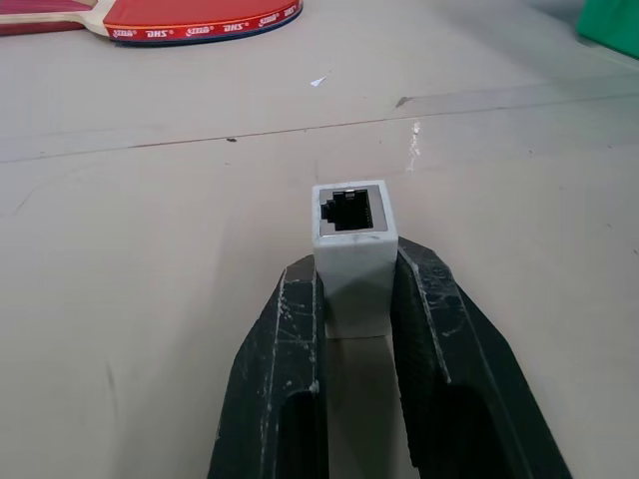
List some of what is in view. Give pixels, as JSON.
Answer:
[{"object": "white coupler", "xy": [353, 226]}]

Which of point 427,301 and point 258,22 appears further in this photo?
point 258,22

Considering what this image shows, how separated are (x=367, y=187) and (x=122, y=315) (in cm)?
7.2

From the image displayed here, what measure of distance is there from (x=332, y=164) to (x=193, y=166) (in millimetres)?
53

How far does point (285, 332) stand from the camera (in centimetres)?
6.7

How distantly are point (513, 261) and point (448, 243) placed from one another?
0.060ft

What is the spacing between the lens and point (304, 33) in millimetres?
251

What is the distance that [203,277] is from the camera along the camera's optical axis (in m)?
0.111

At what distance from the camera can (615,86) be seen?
18.9cm

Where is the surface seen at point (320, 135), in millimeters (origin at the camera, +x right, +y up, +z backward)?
(1, 43, -163)

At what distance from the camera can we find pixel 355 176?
0.143 meters

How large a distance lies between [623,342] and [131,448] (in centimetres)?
11.4

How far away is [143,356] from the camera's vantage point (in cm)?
9.5

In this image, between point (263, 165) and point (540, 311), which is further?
point (263, 165)

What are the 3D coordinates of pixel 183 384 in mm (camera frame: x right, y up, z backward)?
(-31, -33, -90)

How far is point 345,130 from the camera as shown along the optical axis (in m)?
0.165

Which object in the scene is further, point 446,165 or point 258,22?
point 258,22

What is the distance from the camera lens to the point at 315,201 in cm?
9.0
